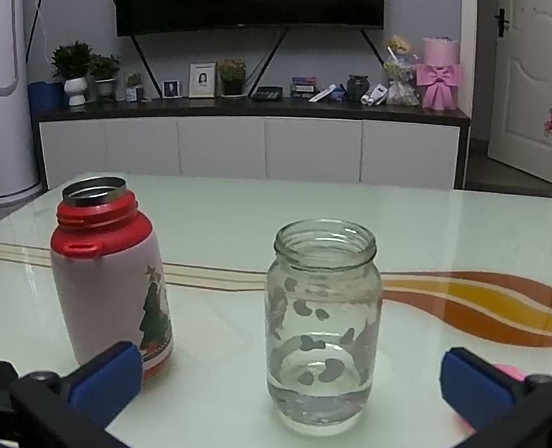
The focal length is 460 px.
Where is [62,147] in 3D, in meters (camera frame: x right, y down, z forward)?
(-0.957, -0.348, 1.932)

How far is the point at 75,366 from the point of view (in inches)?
12.51

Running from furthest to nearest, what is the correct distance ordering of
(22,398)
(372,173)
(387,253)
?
(372,173)
(387,253)
(22,398)

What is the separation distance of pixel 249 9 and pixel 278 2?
11.9 cm

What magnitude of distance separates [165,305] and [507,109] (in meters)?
2.613

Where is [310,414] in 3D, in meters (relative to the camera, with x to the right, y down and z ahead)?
(0.019, 0.109, 0.252)

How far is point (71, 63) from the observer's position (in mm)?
1969

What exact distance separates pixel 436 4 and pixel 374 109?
550 millimetres

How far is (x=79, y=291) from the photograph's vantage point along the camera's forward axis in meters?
0.261

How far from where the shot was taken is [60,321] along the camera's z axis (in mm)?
372

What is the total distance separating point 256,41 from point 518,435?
1985 mm

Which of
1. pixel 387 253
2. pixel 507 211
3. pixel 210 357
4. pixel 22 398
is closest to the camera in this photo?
pixel 22 398

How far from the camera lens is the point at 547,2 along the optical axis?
1935 mm

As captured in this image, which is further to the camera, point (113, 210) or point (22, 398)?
point (113, 210)

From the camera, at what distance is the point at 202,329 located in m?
0.366

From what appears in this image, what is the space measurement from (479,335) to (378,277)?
16.5 centimetres

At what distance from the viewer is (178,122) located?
1.770 metres

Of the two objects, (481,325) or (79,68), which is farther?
(79,68)

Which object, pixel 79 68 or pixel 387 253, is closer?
pixel 387 253

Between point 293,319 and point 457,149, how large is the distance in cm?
151.8

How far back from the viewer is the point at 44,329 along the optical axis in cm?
35.8

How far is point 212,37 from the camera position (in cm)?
190.3

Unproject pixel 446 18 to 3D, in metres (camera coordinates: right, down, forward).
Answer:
(0.682, -0.838, 1.681)
